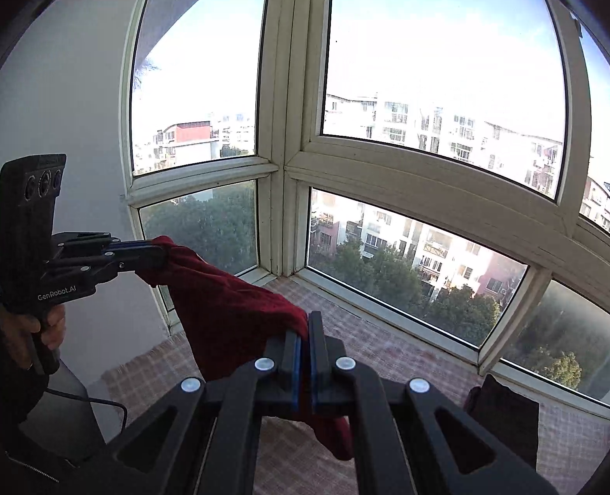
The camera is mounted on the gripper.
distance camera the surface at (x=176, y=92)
~0.395 metres
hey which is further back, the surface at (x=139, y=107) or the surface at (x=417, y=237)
The surface at (x=417, y=237)
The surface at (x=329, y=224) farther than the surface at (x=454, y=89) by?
~0.371 metres
